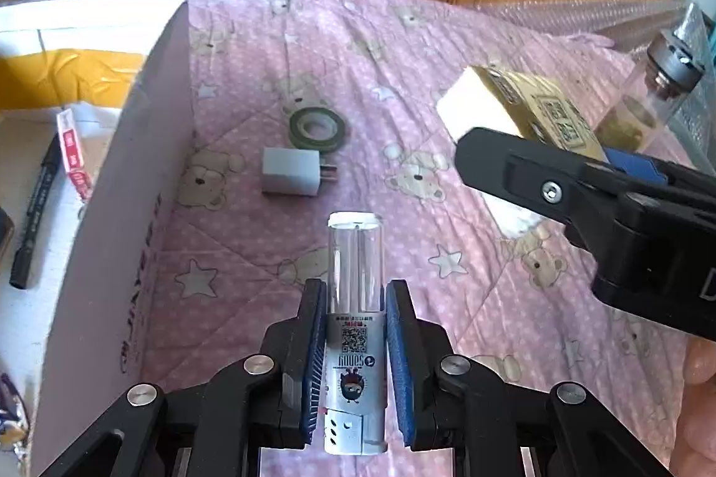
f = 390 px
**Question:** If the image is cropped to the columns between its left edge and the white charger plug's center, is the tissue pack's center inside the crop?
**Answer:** no

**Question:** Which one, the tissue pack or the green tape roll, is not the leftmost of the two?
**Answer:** the tissue pack

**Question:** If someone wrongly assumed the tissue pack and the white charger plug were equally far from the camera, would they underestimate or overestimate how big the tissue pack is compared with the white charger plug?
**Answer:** overestimate

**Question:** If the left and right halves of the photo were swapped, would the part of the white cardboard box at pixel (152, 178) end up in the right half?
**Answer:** yes

